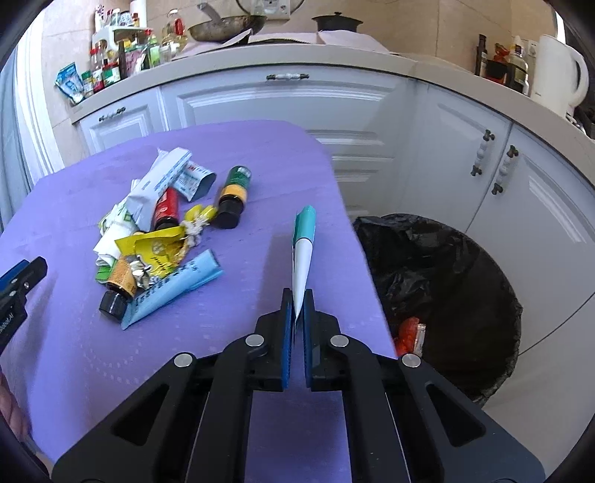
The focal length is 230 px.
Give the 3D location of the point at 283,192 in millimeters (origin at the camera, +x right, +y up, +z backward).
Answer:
(-15, 45, -217)

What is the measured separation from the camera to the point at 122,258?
0.420 feet

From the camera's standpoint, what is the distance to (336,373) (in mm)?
66

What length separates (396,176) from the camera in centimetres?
81.6

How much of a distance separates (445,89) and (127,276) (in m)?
0.744

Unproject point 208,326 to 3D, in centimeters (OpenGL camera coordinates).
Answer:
(-5.3, -5.1, -12.2)

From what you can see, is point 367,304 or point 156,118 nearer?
point 367,304

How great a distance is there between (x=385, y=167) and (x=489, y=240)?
0.494 meters

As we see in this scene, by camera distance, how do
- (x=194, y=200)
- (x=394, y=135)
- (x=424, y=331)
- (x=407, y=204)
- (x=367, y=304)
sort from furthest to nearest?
(x=407, y=204), (x=394, y=135), (x=424, y=331), (x=194, y=200), (x=367, y=304)

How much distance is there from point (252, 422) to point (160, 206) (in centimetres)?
17.7

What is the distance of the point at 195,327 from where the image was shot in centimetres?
12.1

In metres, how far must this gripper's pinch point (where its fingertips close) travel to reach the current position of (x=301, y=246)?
0.033

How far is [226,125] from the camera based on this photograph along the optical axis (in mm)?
388

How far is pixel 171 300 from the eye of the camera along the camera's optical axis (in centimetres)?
13.2

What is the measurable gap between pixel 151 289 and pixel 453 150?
0.673m

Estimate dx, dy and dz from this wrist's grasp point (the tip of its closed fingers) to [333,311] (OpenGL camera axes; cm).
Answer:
(1.9, -0.5, 0.0)

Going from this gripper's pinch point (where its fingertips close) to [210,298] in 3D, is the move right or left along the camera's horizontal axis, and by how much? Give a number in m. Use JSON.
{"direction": "left", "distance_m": 0.058}

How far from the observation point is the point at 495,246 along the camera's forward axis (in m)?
0.373

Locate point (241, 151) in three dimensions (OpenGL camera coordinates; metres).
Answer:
(-0.080, 0.123, -0.294)

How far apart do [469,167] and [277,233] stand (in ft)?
1.749

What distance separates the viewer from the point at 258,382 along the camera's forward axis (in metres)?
0.064

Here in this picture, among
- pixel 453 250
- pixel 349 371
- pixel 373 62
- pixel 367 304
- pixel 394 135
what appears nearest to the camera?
pixel 349 371

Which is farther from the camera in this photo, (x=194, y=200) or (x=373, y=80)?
(x=373, y=80)

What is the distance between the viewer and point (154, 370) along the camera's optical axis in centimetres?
9.8

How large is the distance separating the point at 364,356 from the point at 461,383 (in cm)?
26.5

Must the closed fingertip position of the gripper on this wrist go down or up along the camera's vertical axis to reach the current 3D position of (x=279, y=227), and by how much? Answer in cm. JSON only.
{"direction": "up", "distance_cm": 4.6}

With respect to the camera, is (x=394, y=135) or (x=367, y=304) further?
(x=394, y=135)
